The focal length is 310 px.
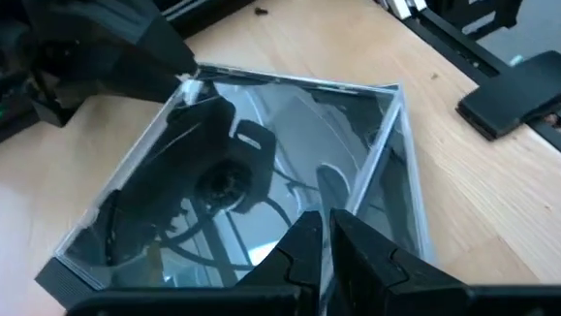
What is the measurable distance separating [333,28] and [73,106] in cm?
18.8

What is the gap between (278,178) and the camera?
152mm

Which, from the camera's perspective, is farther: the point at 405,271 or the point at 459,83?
the point at 459,83

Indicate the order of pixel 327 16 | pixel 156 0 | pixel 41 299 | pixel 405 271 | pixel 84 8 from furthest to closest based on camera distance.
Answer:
pixel 156 0 → pixel 327 16 → pixel 41 299 → pixel 84 8 → pixel 405 271

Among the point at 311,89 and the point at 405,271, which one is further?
the point at 311,89

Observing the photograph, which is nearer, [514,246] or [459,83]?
[514,246]

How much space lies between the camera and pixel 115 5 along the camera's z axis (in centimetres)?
16.6

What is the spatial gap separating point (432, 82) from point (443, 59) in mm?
18

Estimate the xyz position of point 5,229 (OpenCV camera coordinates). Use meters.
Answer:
(-0.193, 0.050, 0.226)

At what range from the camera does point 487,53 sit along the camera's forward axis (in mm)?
167

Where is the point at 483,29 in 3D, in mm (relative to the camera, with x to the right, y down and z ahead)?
(251, -158, 375)

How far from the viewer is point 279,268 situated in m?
0.07

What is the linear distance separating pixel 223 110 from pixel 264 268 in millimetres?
131

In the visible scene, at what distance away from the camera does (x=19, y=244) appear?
0.696 ft

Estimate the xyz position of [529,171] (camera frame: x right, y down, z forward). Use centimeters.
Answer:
(10.7, 0.6, 12.9)

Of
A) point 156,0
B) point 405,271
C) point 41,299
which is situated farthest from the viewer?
point 156,0

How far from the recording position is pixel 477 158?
0.14 metres

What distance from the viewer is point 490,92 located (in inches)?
5.74

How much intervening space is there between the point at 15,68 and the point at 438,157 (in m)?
0.23

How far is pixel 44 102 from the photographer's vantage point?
0.715 ft

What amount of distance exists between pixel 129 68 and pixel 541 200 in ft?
0.76

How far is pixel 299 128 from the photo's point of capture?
162 mm
